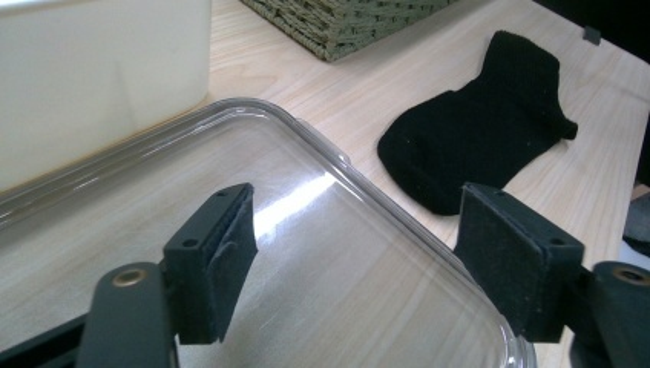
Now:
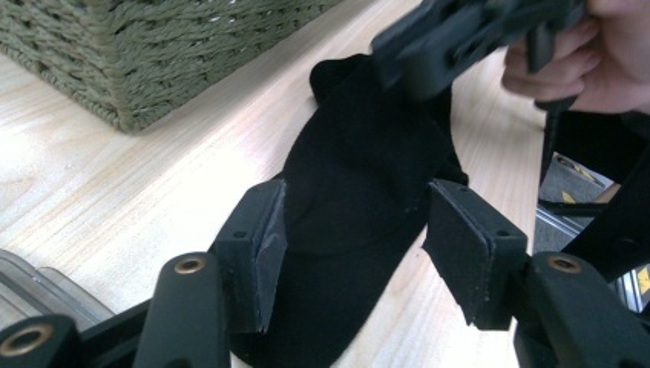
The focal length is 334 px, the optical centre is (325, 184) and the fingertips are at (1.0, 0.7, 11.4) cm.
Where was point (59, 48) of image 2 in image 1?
out of view
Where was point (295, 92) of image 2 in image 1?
[428, 59]
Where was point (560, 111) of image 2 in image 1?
out of view
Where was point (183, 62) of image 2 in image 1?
[368, 17]
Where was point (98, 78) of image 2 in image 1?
[324, 17]
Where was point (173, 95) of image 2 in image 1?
[356, 41]
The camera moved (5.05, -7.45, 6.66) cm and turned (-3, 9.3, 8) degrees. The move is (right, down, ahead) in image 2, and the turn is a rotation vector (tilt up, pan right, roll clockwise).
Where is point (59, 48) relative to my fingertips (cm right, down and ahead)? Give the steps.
Match in image 1: out of view, so can't triangulate
Estimated depth ≈ 15.2 cm
Right of the camera ≈ -12.3 cm
Down from the camera ≈ -6.3 cm
Offset = (right, down, depth) - fingertips = (-12.3, -6.3, 15.2) - (1.0, 0.7, 11.4) = (-13.3, -7.0, 3.8) cm
Would the fingertips close on that exact spot? no
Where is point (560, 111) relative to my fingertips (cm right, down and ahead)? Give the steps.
Match in image 1: out of view, so can't triangulate
Estimated depth ≈ 21.2 cm
Right of the camera ≈ 15.1 cm
Down from the camera ≈ -4.7 cm
Offset = (right, down, depth) - fingertips = (15.1, -4.7, 21.2) - (1.0, 0.7, 11.4) = (14.1, -5.4, 9.8) cm
Would the fingertips close on that exact spot? no
